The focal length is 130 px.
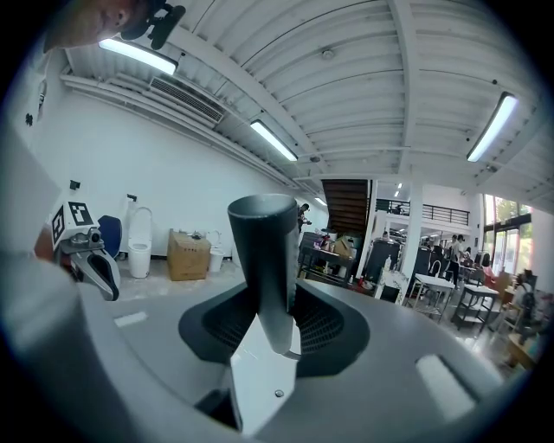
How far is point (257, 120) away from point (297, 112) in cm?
62.4

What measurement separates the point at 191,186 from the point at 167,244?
1.255 metres

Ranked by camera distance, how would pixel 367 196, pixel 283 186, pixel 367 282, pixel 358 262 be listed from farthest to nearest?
1. pixel 283 186
2. pixel 367 196
3. pixel 358 262
4. pixel 367 282

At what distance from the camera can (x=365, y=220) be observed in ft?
12.248

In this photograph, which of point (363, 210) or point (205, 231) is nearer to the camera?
point (205, 231)

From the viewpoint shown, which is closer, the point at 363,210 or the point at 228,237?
the point at 228,237

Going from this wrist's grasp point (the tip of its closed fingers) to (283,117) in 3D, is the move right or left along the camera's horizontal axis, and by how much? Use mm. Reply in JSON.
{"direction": "right", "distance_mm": 102}

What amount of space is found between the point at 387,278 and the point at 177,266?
3266mm

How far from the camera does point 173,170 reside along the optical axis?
201.9 centimetres

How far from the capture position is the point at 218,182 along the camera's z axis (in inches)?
109.11

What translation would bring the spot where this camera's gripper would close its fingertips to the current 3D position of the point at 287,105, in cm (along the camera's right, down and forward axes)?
(16.1, -166.6, 146.5)

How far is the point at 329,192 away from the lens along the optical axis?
12.837ft

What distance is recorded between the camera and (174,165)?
2013 millimetres

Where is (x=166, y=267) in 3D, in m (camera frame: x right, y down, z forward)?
(-1.982, 0.920, 1.849)

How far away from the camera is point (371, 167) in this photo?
8.023 ft

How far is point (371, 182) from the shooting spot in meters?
3.107

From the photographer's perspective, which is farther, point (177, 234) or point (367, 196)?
point (367, 196)

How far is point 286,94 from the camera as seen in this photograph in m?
1.371

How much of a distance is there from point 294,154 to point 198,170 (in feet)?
6.513

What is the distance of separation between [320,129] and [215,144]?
211.2 centimetres

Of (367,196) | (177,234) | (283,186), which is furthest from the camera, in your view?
(283,186)

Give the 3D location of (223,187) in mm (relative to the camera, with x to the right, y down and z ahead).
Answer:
(-1242, -682, 2883)

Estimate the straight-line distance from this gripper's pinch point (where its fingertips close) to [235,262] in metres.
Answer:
3.337

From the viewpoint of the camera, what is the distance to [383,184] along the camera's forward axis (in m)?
5.351

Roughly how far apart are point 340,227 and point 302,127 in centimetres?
375.2

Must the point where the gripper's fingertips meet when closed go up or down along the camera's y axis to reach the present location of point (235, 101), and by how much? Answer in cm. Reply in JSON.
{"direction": "up", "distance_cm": 184.2}

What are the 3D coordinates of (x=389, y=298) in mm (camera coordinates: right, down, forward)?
(1818, 1341, 1530)
